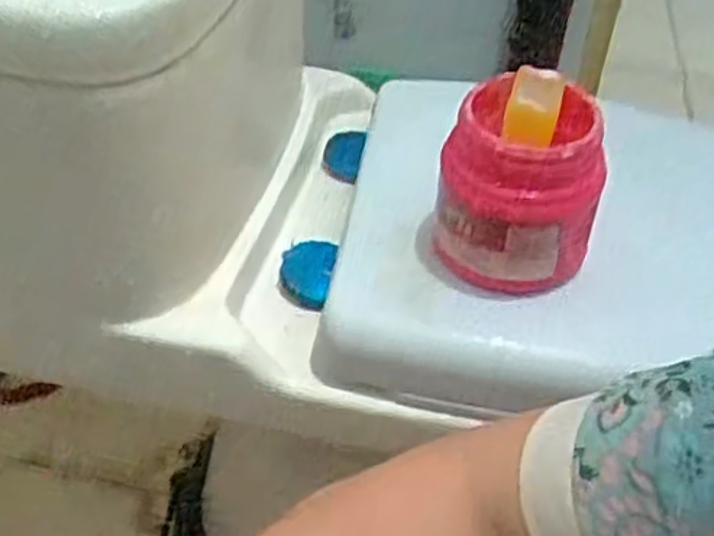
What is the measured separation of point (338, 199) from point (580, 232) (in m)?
0.263

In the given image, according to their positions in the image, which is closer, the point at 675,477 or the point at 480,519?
the point at 675,477

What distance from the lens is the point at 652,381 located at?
0.329 m

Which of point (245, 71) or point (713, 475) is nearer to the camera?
point (713, 475)

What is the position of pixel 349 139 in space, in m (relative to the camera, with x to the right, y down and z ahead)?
(-0.006, -0.110, 0.778)

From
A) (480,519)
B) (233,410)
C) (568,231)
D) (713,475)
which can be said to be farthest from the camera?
(233,410)

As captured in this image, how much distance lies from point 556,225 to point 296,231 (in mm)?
269

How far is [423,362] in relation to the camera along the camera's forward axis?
568 mm

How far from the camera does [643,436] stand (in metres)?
0.310

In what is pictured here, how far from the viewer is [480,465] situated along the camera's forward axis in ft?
1.147

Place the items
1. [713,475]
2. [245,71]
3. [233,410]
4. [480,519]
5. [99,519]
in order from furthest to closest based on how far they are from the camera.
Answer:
[99,519] > [245,71] > [233,410] > [480,519] > [713,475]

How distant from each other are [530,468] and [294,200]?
442 millimetres

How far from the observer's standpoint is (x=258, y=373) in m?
0.592

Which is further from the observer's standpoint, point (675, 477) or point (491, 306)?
point (491, 306)

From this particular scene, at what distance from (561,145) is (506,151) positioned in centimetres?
3.2

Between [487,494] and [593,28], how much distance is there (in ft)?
3.254

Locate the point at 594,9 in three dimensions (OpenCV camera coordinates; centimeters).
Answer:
(30.5, -33.2, 117.5)

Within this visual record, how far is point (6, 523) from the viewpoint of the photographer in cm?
89.4

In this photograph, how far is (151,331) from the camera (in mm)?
588

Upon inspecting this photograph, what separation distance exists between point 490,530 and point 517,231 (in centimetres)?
23.4

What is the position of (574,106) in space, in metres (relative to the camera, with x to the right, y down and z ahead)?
(0.129, -0.096, 0.542)

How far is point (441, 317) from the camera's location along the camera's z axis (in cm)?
57.3

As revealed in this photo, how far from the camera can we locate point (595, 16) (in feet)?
3.948
